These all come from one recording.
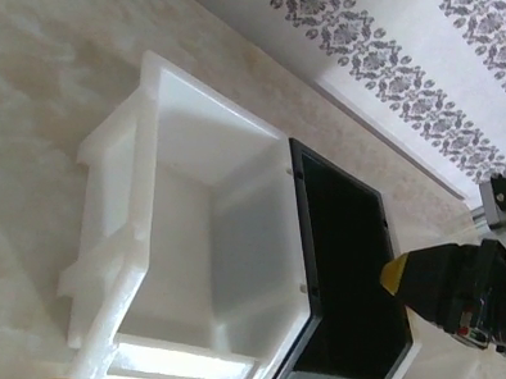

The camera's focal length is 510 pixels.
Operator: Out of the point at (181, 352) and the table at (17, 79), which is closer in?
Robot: The point at (181, 352).
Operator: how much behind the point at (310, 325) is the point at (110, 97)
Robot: Approx. 89 mm.
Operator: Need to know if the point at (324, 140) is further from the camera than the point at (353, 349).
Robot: Yes.
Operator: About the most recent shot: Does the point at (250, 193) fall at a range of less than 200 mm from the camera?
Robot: No.
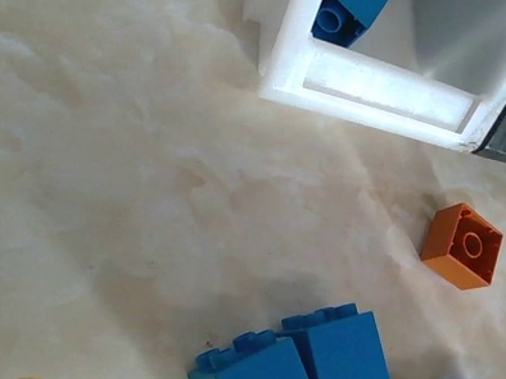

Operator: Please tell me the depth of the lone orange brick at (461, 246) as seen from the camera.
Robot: Approx. 239 mm.
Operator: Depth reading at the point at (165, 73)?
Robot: Approx. 225 mm.
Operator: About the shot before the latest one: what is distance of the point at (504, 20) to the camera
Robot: Approx. 591 mm.
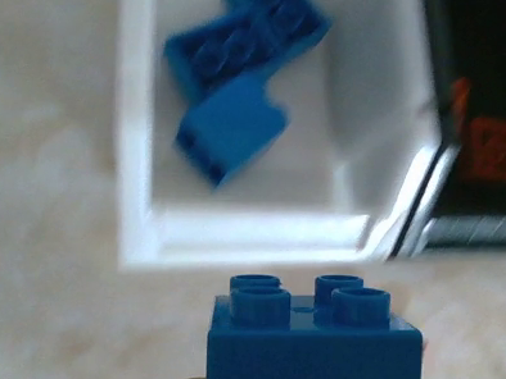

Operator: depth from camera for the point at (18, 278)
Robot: Approx. 221 mm.
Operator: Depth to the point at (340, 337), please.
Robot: Approx. 67 mm.
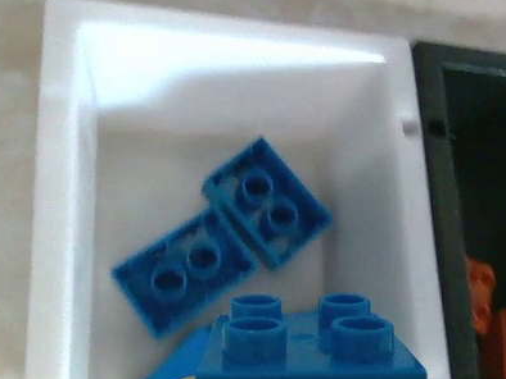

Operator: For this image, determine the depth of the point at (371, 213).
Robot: Approx. 188 mm.
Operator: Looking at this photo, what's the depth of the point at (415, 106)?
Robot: Approx. 176 mm.
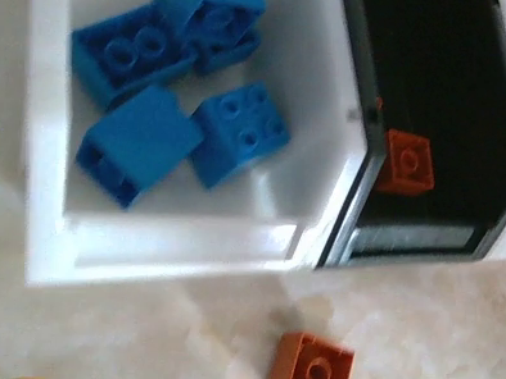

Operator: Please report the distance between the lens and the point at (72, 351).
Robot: Approx. 207 mm.
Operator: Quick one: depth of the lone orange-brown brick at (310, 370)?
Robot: Approx. 231 mm.
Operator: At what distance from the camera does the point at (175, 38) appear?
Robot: Approx. 247 mm.
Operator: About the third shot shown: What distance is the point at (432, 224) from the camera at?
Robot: Approx. 228 mm.
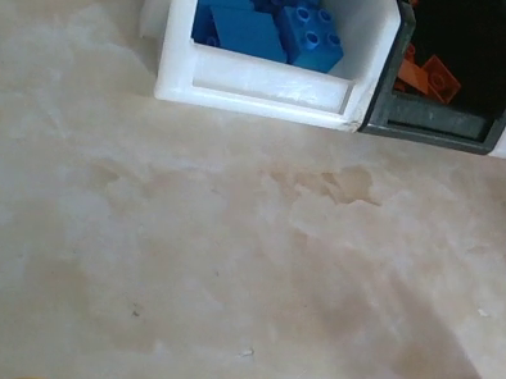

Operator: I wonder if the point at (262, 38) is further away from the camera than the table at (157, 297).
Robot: Yes.
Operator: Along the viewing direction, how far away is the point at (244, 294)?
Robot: Approx. 256 mm.
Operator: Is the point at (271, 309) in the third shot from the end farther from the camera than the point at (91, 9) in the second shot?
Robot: No.
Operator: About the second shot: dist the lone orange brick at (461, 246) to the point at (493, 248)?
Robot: Approx. 21 mm.
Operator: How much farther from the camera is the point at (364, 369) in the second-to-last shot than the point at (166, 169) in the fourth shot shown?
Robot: 35 mm.
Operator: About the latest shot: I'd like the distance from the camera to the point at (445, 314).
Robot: Approx. 311 mm.
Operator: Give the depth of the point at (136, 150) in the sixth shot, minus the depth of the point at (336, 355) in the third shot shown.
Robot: 195 mm.
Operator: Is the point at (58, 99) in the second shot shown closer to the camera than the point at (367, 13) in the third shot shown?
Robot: Yes.
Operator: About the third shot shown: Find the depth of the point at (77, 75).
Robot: Approx. 252 mm.
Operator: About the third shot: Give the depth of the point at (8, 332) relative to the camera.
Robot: Approx. 215 mm.
